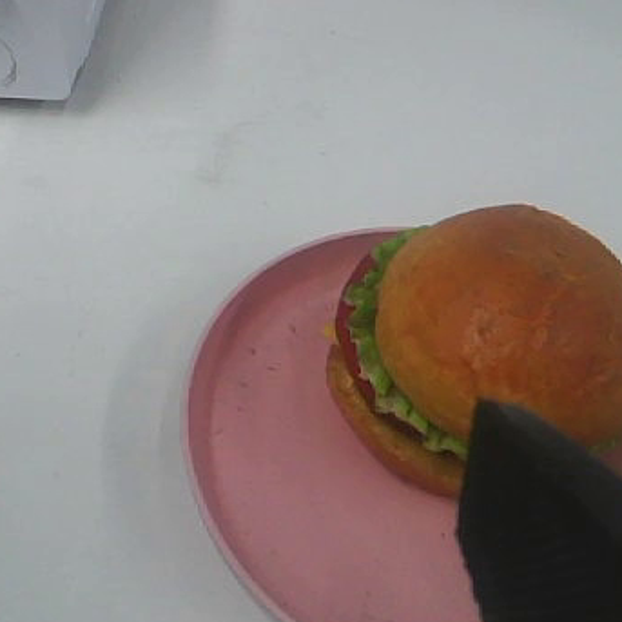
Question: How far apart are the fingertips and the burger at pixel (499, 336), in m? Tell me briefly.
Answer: It measures 0.211 meters.

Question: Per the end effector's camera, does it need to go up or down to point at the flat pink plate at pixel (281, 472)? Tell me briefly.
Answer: Nudge it down.

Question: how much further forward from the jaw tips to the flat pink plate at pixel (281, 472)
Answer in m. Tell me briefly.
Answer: Estimated 0.218 meters.

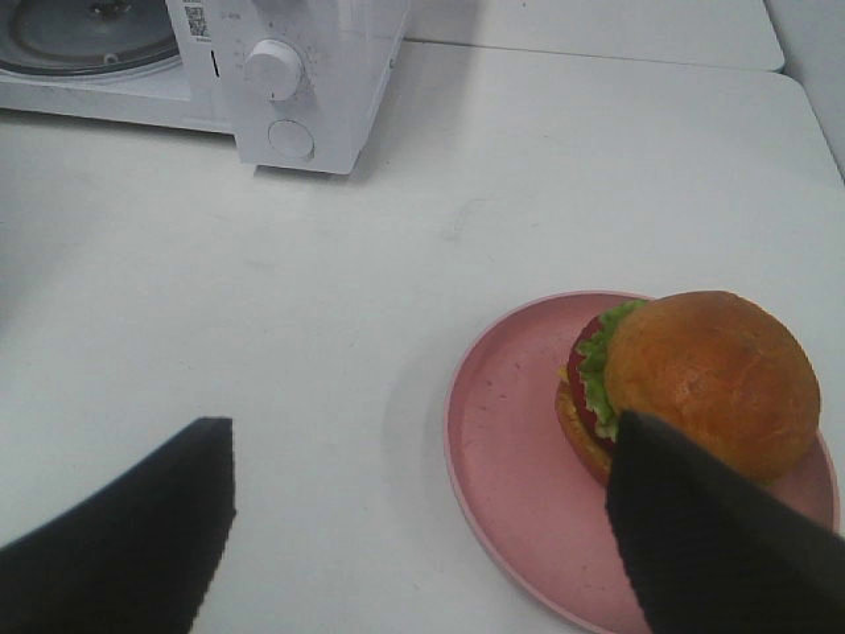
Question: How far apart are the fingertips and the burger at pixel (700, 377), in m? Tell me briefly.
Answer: It measures 0.222 meters.

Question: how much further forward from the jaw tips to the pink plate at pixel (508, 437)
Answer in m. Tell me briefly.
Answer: Estimated 0.224 meters.

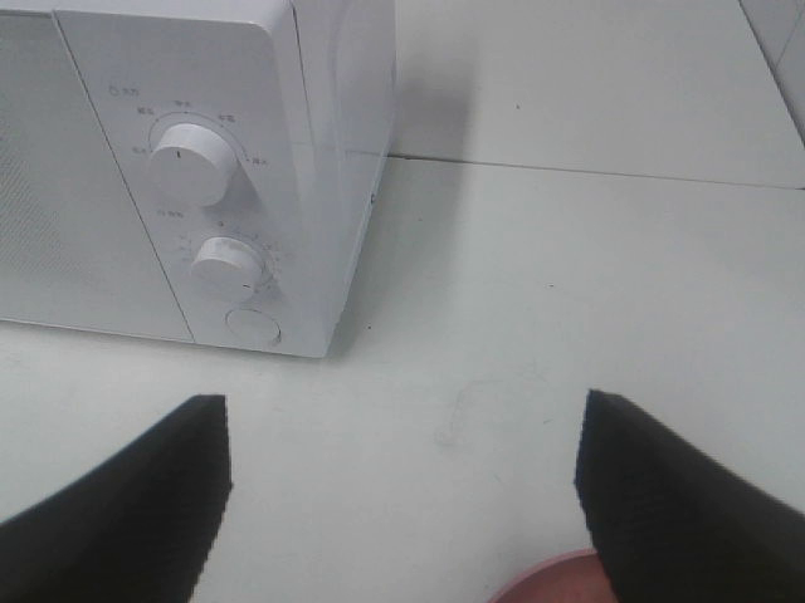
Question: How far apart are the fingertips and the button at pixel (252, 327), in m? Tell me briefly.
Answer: It measures 0.301 meters.

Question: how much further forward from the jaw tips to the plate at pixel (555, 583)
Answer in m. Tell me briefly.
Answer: Estimated 0.146 meters.

